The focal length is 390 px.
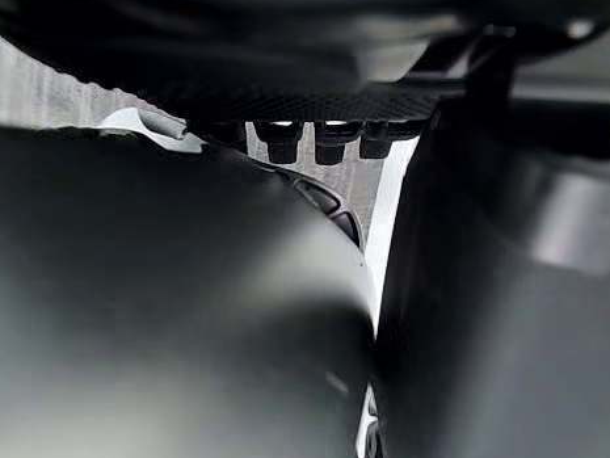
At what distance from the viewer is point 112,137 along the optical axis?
0.07 metres

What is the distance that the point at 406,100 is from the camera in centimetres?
6.8

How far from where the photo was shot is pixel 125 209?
2.47 inches

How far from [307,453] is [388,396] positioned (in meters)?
0.02

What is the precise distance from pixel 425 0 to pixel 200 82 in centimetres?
3.9

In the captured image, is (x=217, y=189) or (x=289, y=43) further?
(x=217, y=189)

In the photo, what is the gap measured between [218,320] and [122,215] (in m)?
0.02

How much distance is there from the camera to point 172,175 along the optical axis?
0.07m

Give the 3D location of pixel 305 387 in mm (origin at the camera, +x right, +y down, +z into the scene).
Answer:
(0, 27, 66)

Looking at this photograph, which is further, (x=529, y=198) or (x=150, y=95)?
(x=150, y=95)

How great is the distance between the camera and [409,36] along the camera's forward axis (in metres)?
0.05

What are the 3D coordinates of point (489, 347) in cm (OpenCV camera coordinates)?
(2.1, 1.4, 4.5)

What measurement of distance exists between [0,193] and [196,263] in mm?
28

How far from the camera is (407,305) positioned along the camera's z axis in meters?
0.06

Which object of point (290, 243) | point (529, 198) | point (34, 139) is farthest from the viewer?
point (290, 243)

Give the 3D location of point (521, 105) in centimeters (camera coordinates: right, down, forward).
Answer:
(2.5, -1.4, 4.5)

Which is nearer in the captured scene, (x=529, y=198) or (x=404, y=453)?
(x=529, y=198)

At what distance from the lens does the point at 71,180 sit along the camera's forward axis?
6.0 centimetres

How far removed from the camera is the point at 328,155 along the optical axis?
15.8 cm

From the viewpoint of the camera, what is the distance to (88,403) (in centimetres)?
4.7

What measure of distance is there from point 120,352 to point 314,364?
1.29 inches

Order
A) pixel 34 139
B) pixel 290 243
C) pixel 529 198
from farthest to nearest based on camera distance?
1. pixel 290 243
2. pixel 34 139
3. pixel 529 198

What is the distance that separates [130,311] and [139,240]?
0.040 feet
